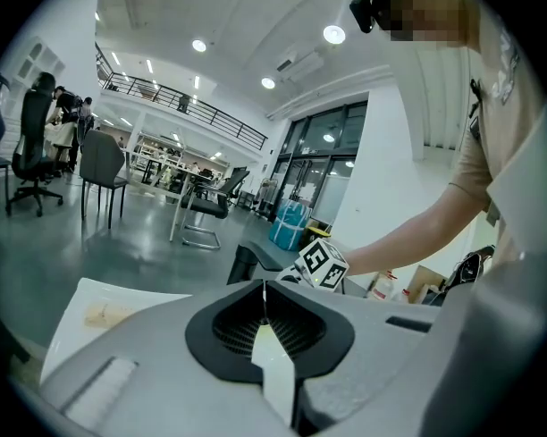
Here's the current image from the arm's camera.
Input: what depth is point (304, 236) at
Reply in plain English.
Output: Roughly 280 centimetres.
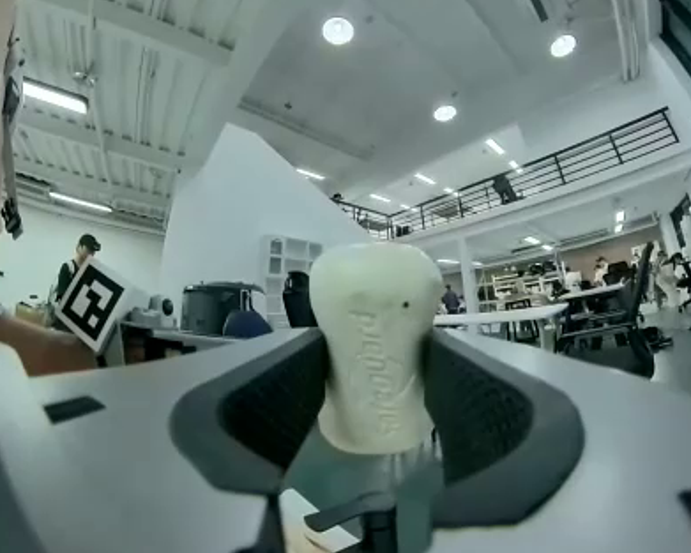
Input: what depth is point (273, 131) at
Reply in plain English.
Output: Roughly 644 centimetres.
